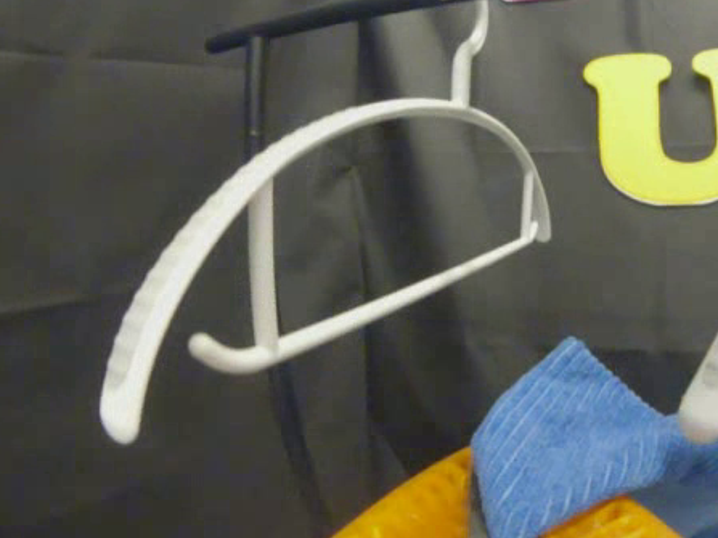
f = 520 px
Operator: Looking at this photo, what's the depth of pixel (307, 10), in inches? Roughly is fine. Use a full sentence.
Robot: In this image, the depth of pixel (307, 10) is roughly 12 inches.
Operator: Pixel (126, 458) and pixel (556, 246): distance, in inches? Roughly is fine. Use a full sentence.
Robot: Pixel (556, 246) lies at a distance from pixel (126, 458) of about 34 inches.
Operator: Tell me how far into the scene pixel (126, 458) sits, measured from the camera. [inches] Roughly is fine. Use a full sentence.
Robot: The image puts pixel (126, 458) at a depth of 31 inches.
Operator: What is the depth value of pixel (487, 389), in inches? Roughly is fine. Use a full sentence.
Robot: The distance from the camera to pixel (487, 389) is 35 inches.
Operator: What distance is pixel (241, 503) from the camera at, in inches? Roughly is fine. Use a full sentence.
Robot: Pixel (241, 503) appears at a camera distance of 37 inches.
